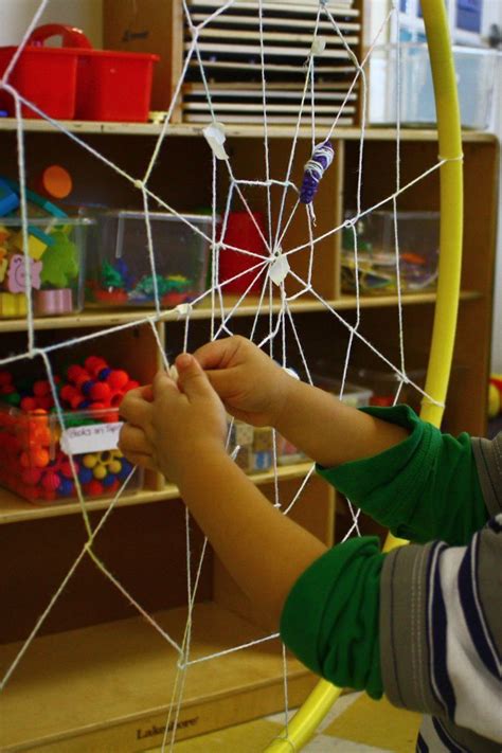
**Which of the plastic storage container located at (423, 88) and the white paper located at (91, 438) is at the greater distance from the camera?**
the plastic storage container

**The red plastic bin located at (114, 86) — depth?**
approx. 3.33 m

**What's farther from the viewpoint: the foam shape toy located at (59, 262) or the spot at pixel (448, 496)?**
the foam shape toy located at (59, 262)

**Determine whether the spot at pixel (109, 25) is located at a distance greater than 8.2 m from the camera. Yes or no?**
no

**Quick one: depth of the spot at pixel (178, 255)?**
approx. 3.49 m

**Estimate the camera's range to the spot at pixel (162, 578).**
approx. 4.08 m

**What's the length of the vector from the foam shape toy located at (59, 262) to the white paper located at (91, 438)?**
approx. 0.37 m

